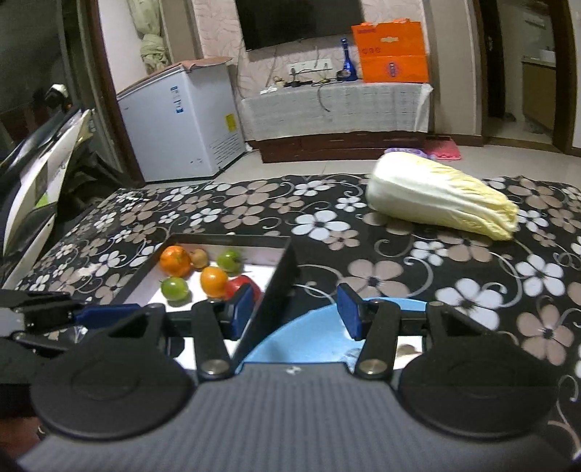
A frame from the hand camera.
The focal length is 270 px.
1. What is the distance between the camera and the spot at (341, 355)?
19.4 cm
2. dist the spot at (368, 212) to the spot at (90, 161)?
136.8 cm
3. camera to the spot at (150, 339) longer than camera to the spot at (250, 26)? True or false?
false
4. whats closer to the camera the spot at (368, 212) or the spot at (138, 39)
the spot at (368, 212)
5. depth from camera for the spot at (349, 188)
44.3 cm
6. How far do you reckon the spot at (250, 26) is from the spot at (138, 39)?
112.7 cm
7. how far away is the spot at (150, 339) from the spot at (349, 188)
41.3 cm
